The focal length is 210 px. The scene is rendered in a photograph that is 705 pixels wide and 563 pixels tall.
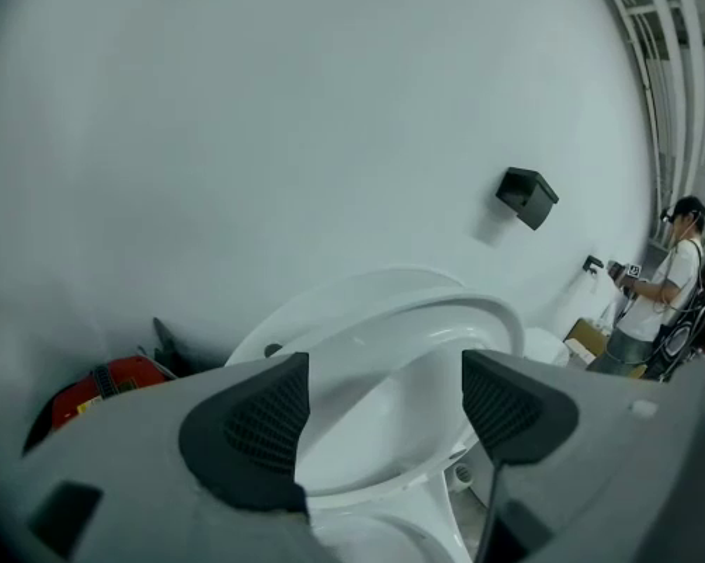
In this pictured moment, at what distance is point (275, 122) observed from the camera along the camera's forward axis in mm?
328

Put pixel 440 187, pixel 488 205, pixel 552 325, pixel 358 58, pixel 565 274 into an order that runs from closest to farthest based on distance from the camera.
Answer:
pixel 358 58 → pixel 440 187 → pixel 488 205 → pixel 565 274 → pixel 552 325

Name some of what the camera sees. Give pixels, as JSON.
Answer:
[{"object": "seat ring", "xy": [405, 346]}]

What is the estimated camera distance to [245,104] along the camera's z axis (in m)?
0.30

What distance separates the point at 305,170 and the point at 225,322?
1.383ft

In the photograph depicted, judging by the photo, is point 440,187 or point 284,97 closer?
point 284,97

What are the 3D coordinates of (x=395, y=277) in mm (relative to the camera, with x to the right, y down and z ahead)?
(38, -3, 185)

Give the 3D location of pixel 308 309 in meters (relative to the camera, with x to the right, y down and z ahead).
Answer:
(-0.035, 0.022, 0.169)

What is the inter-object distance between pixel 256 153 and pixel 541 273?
46.53 inches

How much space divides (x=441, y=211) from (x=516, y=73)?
477 mm

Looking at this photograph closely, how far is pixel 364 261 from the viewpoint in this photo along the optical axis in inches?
20.56

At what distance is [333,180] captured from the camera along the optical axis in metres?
0.41

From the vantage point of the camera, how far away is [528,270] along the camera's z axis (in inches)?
28.64

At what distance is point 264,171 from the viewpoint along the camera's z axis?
373 mm

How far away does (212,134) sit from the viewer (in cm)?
31.4

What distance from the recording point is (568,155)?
46.6 centimetres

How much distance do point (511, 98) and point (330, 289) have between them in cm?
69.1

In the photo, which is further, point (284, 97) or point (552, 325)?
point (552, 325)
